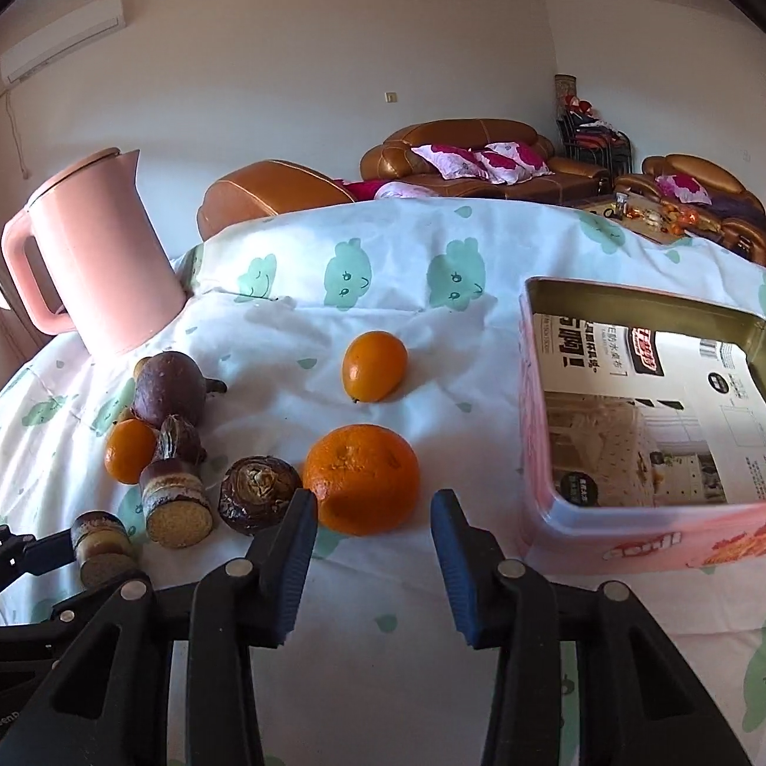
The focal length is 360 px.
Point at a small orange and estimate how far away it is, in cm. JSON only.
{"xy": [373, 366], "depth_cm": 18.7}
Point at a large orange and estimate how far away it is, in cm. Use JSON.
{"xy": [362, 478], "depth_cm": 12.8}
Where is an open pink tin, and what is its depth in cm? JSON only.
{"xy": [662, 531], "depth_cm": 8.3}
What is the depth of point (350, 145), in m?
2.077
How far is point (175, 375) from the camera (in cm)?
18.8
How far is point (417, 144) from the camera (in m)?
2.026
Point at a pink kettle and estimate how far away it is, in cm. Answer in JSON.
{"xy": [96, 266], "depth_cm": 26.2}
